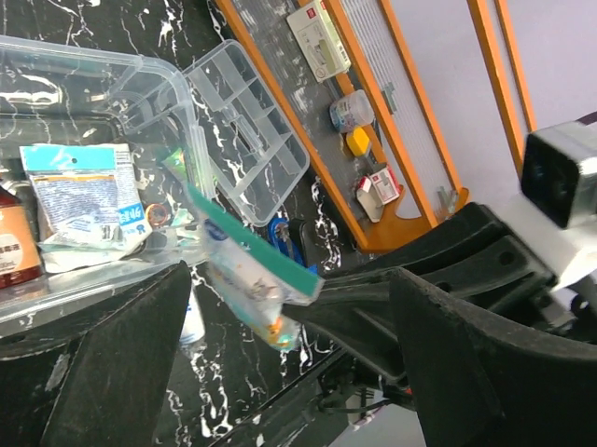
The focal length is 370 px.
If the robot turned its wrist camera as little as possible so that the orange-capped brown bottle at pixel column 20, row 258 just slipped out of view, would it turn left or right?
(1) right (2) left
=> (1)
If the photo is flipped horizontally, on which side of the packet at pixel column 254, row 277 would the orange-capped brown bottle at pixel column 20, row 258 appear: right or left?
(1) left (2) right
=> (2)
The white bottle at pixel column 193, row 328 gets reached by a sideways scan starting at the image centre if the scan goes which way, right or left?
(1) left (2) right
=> (1)
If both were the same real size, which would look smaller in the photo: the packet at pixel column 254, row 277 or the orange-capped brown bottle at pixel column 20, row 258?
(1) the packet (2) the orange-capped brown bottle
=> (2)
